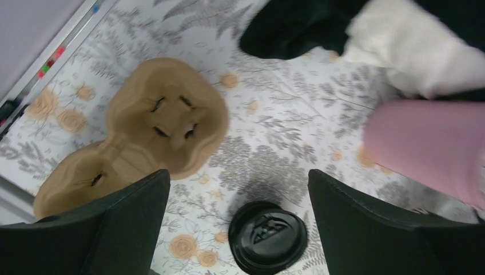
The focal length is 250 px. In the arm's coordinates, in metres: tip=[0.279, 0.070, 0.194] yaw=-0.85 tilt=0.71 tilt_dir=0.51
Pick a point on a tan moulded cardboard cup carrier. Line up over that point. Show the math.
Tan moulded cardboard cup carrier: at (143, 143)
Spot straight below the gripper: (223, 140)
Gap right in the image ≈ -0.079 m
Gap up in the image ≈ -0.002 m
Image right, in the arm's axes = (cos(yaw), sin(yaw)) = (cos(-0.85), sin(-0.85)) = (0.660, -0.751)
Image up, in the arm's axes = (-sin(yaw), cos(yaw)) = (0.751, 0.660)
Move = gap right × image right + gap up × image up = -0.079 × (0.660, -0.751) + (-0.002) × (0.751, 0.660) = (-0.054, 0.058) m
New position = tip + move = (0.279, 0.070) + (-0.054, 0.058) = (0.225, 0.128) m
Length of the move = √((-0.054)² + 0.058²) = 0.079 m
Lined up before the move (within 0.02 m)? 0.079 ≥ 0.02, so no
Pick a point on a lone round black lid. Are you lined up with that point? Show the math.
Lone round black lid: at (267, 236)
Spot straight below the gripper: (223, 140)
Gap right in the image ≈ 0.058 m
Gap up in the image ≈ -0.132 m
Image right, in the arm's axes = (cos(yaw), sin(yaw)) = (cos(-0.85), sin(-0.85)) = (0.660, -0.751)
Image up, in the arm's axes = (-sin(yaw), cos(yaw)) = (0.751, 0.660)
Move = gap right × image right + gap up × image up = 0.058 × (0.660, -0.751) + (-0.132) × (0.751, 0.660) = (-0.061, -0.131) m
New position = tip + move = (0.279, 0.070) + (-0.061, -0.131) = (0.218, -0.061) m
Length of the move = √((-0.061)² + (-0.131)²) = 0.145 m
Lined up (within 0.02 m)? 0.145 ≥ 0.02, so no
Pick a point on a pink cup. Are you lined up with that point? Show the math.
Pink cup: at (426, 146)
Spot straight below the gripper: (223, 140)
Gap right in the image ≈ 0.213 m
Gap up in the image ≈ -0.007 m
Image right, in the arm's axes = (cos(yaw), sin(yaw)) = (cos(-0.85), sin(-0.85)) = (0.660, -0.751)
Image up, in the arm's axes = (-sin(yaw), cos(yaw)) = (0.751, 0.660)
Move = gap right × image right + gap up × image up = 0.213 × (0.660, -0.751) + (-0.007) × (0.751, 0.660) = (0.135, -0.165) m
New position = tip + move = (0.279, 0.070) + (0.135, -0.165) = (0.414, -0.095) m
Length of the move = √(0.135² + (-0.165)²) = 0.213 m
Lined up (within 0.02 m)? 0.213 ≥ 0.02, so no
